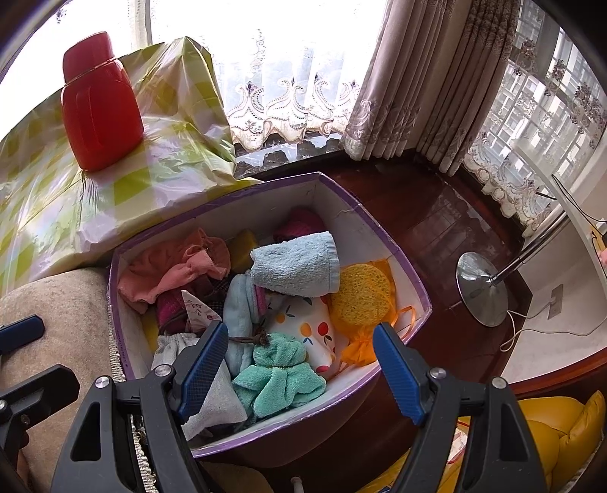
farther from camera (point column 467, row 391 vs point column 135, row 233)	point column 135, row 233
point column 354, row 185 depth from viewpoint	122.1 centimetres
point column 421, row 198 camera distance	129.0 centimetres
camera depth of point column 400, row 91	83.4 centimetres
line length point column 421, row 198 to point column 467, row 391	149.2 centimetres
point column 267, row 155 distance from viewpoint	108.0 centimetres
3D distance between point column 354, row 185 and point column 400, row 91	59.1 centimetres
